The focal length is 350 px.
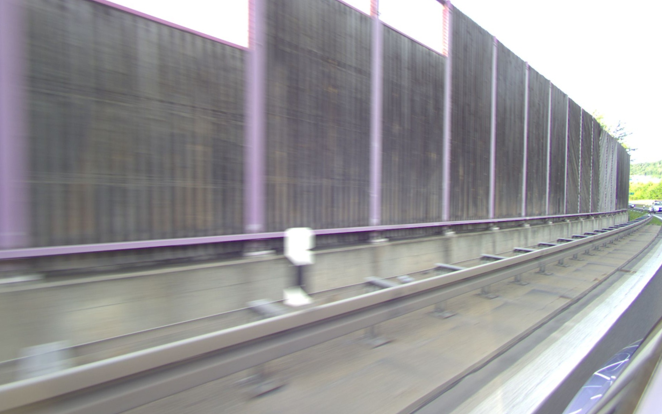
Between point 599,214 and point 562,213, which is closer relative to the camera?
point 562,213

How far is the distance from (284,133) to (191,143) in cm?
111

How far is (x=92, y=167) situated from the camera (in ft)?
9.19

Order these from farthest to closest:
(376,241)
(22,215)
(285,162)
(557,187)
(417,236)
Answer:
(557,187)
(417,236)
(376,241)
(285,162)
(22,215)

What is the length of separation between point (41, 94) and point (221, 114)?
4.67ft

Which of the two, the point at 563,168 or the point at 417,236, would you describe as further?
the point at 563,168

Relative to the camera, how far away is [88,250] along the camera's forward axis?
2718 mm

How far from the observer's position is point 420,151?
5813mm

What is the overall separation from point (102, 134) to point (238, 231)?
147 cm

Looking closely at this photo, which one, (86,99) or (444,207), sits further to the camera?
(444,207)

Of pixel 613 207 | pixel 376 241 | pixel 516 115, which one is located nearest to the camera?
pixel 376 241

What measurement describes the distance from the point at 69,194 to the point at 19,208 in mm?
309

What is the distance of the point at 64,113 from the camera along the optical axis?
2.65 metres

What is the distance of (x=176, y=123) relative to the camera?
126 inches

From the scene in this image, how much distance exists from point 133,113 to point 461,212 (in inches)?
228

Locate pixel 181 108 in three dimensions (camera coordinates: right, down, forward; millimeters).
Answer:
(-1399, -885, 3233)

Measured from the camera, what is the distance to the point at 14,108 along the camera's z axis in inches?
97.7

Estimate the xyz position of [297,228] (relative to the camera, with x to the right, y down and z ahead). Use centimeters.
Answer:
(-40, 25, 423)

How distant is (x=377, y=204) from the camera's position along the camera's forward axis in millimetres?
5150

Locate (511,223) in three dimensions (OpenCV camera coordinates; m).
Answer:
(4.40, 0.39, 8.50)

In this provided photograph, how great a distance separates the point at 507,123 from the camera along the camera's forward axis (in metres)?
8.15

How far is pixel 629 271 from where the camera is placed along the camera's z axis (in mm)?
7819

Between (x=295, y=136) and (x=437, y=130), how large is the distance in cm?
314
